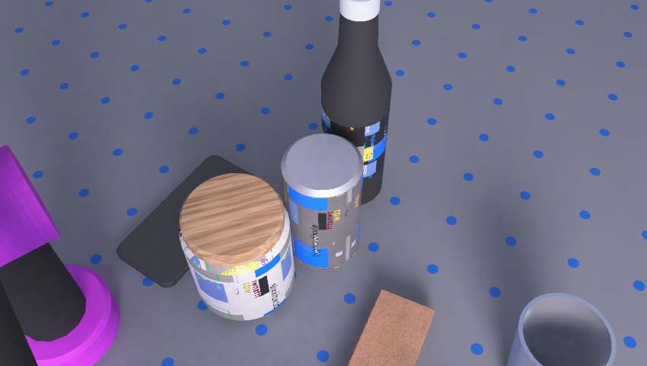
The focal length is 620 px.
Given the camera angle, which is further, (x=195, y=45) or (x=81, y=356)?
(x=195, y=45)

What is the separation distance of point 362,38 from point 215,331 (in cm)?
27.6

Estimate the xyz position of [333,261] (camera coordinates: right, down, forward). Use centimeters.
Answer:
(0.9, 7.0, 56.0)

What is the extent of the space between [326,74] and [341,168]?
0.083 m

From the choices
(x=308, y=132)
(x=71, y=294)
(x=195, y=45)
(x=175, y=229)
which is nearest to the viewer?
(x=71, y=294)

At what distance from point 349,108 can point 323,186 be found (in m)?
0.072

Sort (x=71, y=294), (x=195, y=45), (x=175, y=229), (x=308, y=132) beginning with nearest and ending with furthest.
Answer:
(x=71, y=294)
(x=175, y=229)
(x=308, y=132)
(x=195, y=45)

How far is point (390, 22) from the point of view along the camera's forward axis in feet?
2.582

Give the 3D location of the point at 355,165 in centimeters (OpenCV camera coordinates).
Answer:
(2.6, -1.4, 49.3)

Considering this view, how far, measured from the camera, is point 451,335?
53.6cm

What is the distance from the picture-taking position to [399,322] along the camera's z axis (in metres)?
0.522

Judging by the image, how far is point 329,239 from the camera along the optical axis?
1.737ft

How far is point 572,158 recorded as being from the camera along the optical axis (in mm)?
651

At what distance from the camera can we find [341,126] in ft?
1.739

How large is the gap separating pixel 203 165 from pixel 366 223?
17.8 cm

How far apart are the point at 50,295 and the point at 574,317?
38.9 cm

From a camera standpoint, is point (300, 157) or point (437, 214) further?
point (437, 214)

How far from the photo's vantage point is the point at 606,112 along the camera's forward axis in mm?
690

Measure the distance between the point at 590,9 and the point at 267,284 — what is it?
57.2cm

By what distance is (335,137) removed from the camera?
20.12 inches

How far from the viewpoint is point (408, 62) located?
2.437 feet

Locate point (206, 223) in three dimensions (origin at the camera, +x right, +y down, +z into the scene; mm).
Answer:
(-90, 31, 480)

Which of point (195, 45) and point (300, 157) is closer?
point (300, 157)
